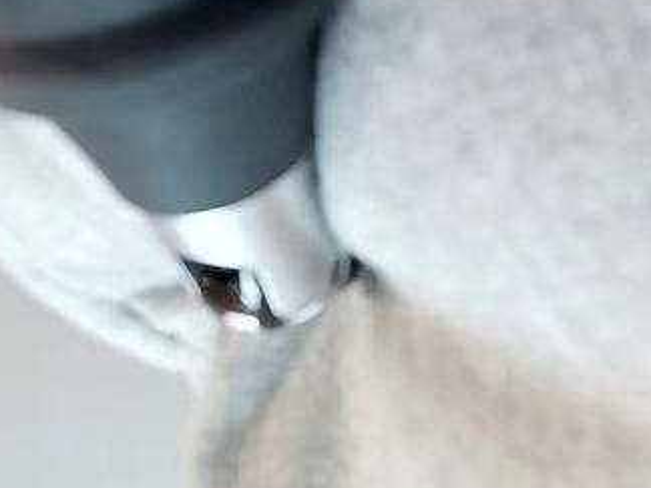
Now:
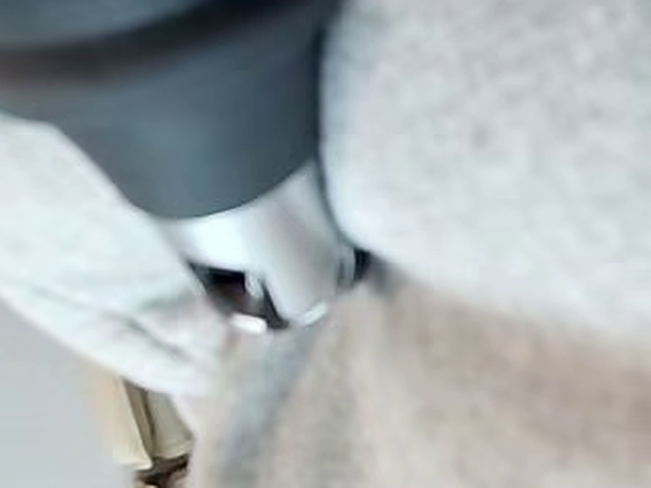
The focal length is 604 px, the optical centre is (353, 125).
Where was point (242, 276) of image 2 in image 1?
on the gripper
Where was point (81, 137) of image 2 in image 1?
on the gripper
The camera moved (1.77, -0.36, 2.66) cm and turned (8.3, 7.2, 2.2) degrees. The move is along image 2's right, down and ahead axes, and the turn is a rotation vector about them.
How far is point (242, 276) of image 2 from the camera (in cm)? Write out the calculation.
In image 1: it moves with the camera, so can't triangulate
Estimated depth ≈ 7.9 cm
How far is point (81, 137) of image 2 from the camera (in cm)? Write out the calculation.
In image 1: it moves with the camera, so can't triangulate
Estimated depth ≈ 6.1 cm
